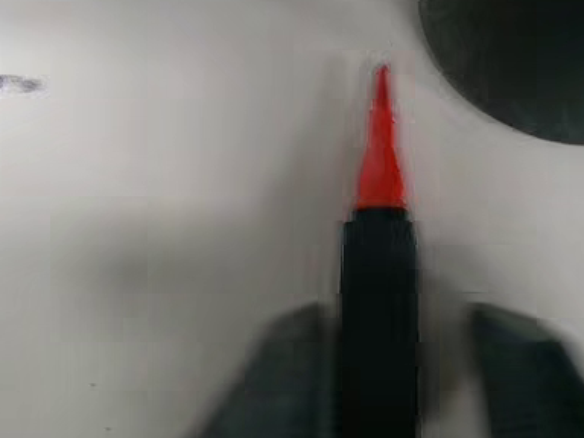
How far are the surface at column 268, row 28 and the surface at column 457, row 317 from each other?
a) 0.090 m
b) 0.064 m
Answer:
b
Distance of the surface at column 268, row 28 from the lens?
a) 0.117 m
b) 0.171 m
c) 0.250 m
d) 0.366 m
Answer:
a
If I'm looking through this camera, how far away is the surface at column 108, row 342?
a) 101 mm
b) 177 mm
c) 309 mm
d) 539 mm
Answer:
a
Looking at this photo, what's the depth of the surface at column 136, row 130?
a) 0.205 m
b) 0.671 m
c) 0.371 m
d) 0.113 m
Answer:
d
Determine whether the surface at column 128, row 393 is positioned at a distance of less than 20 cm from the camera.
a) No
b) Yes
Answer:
b
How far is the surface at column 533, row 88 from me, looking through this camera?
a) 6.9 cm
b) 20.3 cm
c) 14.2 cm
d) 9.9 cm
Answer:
d
